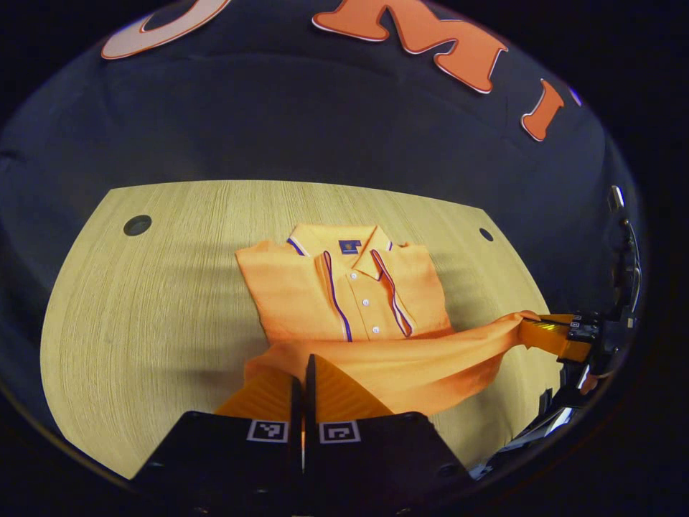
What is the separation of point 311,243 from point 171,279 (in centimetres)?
22.5

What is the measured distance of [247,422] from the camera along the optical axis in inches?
2.34

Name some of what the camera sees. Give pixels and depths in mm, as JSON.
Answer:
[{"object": "orange polo shirt", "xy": [345, 294], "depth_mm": 315}, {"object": "hem", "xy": [418, 359], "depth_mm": 192}, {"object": "wooden table", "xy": [159, 309], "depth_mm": 217}]

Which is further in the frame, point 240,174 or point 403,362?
point 240,174

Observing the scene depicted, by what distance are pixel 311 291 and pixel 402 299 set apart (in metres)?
0.137

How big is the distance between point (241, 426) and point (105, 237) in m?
0.448

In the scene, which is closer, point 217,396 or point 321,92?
point 217,396

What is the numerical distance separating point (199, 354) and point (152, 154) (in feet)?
1.379

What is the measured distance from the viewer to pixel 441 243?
484mm

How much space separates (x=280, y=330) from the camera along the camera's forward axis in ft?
0.829

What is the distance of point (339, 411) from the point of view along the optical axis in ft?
0.271

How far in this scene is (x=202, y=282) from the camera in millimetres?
266

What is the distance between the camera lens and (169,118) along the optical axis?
0.770 feet

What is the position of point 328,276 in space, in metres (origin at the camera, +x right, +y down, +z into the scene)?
(-0.022, 0.029, 0.322)

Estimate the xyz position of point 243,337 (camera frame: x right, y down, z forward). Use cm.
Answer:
(-11.6, 10.6, 23.7)

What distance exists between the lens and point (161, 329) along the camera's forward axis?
20.1 centimetres

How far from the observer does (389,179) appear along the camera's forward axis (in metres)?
0.523
